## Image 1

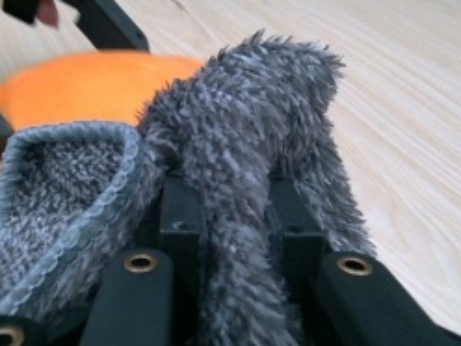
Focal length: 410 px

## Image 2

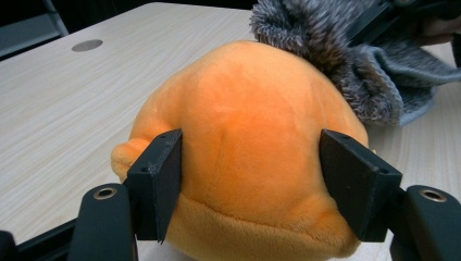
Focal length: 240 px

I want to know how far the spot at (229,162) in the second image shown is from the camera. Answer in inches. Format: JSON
{"answer_in": 3.2}
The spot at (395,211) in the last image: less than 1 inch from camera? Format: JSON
{"answer": false}
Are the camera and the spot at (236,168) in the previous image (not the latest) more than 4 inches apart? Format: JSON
{"answer": false}
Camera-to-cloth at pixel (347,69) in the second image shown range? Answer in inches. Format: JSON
{"answer_in": 5.0}
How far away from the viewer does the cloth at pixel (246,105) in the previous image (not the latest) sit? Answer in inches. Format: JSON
{"answer_in": 3.4}
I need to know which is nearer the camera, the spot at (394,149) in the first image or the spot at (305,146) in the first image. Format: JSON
{"answer": "spot at (305,146) in the first image"}
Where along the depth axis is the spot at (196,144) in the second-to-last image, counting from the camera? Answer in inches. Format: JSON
{"answer_in": 3.4}
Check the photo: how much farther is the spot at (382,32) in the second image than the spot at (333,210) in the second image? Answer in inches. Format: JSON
{"answer_in": 2.1}
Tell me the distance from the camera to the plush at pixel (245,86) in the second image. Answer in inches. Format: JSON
{"answer_in": 3.5}
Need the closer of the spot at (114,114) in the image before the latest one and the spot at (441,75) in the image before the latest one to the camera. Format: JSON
{"answer": "spot at (114,114) in the image before the latest one"}
